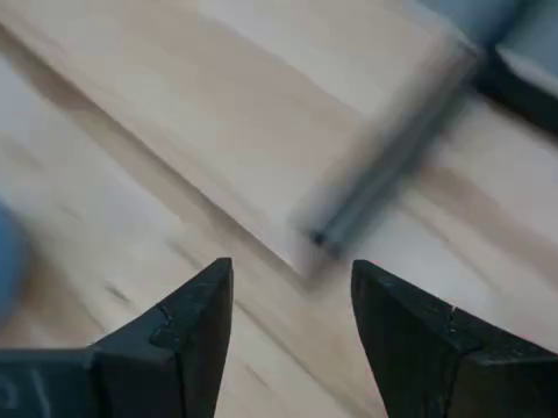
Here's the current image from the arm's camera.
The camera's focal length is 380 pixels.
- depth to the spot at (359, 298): 0.10 m
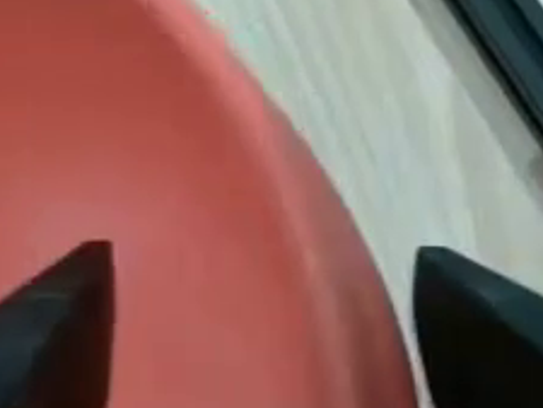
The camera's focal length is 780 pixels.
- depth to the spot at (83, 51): 0.14 m
